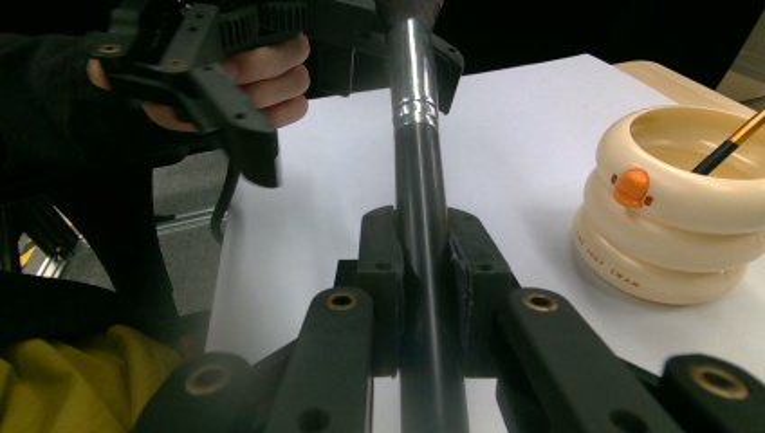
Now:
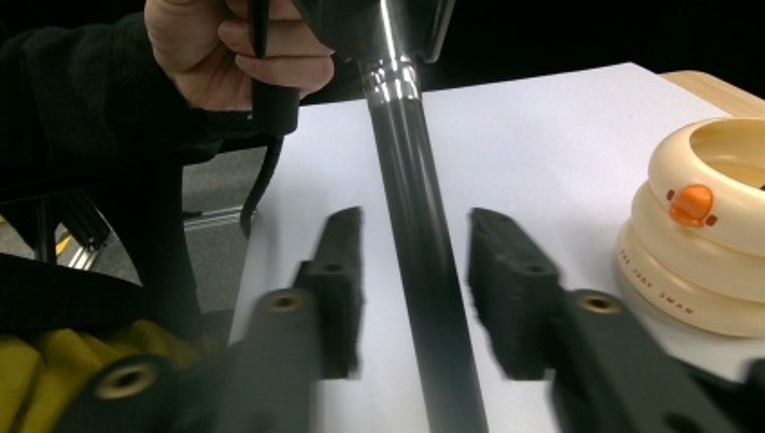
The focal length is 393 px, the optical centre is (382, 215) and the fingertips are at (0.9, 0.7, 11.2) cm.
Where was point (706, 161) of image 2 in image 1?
[643, 147]
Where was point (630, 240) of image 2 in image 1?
[583, 223]
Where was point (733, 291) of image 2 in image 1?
[671, 264]
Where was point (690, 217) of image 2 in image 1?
[631, 198]
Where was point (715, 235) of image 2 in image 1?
[653, 214]
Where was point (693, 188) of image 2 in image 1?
[633, 172]
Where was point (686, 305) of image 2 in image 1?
[633, 279]
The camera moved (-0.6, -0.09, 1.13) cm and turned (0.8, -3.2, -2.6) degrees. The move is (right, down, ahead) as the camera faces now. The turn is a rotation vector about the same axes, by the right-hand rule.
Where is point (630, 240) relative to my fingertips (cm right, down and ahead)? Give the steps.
Match in image 1: (583, 223)
Lens distortion: small
Without the rotation = (583, 223) rotated by (-0.8, 3.2, 2.6) degrees = (611, 239)
Parallax in x = 611 - 630 = -19 px
Pixels from centre = 611 - 382 = 229 px
Depth = (focal length × move right - pixels from centre × move ahead) / parallax = (393 × (-0.6) - 229 × 1.13) / (-19) = (-235.8 - 258.77) / (-19) = -494.57 / (-19) = 26.0 cm
Right of the camera = (x - centre x) × depth / focal length = (630 - 382) × 26.0 / 393 = 16.4 cm
Down from the camera = (y - centre y) × depth / focal length = (240 - 215) × 26.0 / 393 = 1.7 cm
Offset = (right, down, depth) - fingertips = (16.4, 1.7, 26.0) - (0.9, 0.7, 11.2) = (15.5, 1.0, 14.8) cm
Between the fingers? no
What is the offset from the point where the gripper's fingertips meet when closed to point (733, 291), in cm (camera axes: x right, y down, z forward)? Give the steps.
Match in image 1: (671, 264)
Lens distortion: small
Without the rotation = (671, 264) rotated by (-0.8, 3.2, 2.6) degrees = (704, 286)
Parallax in x = 704 - 733 = -29 px
Pixels from centre = 704 - 382 = 322 px
Depth = (focal length × move right - pixels from centre × move ahead) / parallax = (393 × (-0.6) - 322 × 1.13) / (-29) = (-235.8 - 363.86) / (-29) = -599.66 / (-29) = 20.7 cm
Right of the camera ≈ 18.7 cm
Down from the camera ≈ 4.0 cm
Offset = (right, down, depth) - fingertips = (18.7, 4.0, 20.7) - (0.9, 0.7, 11.2) = (17.8, 3.3, 9.5) cm
Between the fingers? no
